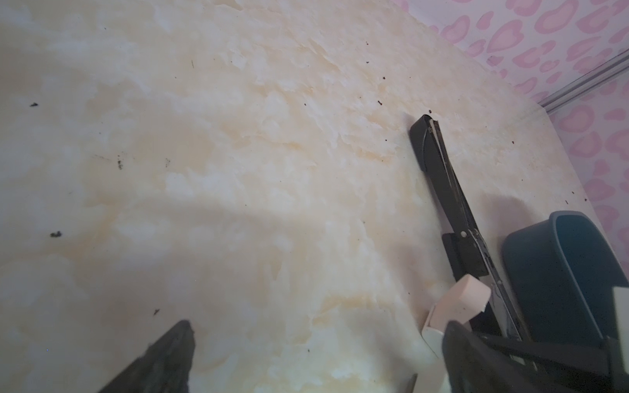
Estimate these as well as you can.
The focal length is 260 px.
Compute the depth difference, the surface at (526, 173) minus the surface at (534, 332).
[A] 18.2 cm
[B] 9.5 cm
A
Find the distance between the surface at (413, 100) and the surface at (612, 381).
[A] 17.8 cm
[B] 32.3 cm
B
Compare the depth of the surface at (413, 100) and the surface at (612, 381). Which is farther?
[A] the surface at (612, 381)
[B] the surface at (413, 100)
B
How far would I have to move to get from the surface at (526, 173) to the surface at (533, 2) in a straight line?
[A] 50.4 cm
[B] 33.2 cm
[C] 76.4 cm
B
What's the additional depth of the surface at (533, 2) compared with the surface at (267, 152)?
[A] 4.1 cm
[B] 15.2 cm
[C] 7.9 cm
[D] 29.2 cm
D
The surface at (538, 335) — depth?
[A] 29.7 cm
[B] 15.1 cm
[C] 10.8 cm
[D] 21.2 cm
A
